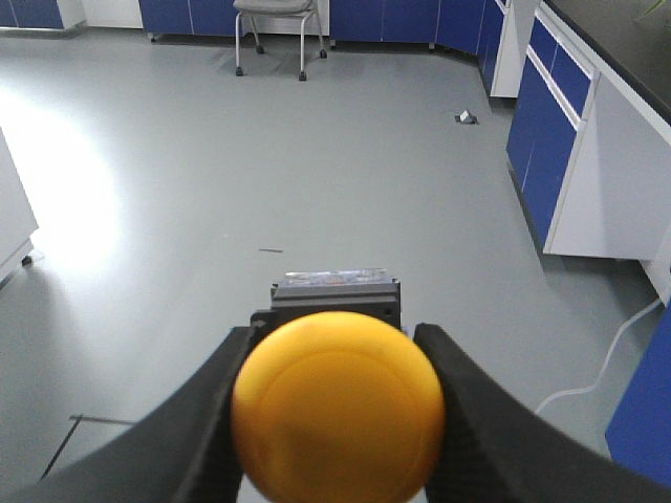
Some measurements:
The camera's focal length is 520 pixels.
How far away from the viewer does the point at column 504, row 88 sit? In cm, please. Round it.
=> I'd estimate 296cm.
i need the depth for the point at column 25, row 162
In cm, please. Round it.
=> I'd estimate 246cm.
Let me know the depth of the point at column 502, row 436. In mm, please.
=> Depth: 75mm.
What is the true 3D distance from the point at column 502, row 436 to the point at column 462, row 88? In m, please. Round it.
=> The distance is about 3.43m.
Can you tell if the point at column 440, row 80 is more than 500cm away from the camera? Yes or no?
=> no
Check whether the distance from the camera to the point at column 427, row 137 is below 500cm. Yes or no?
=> yes
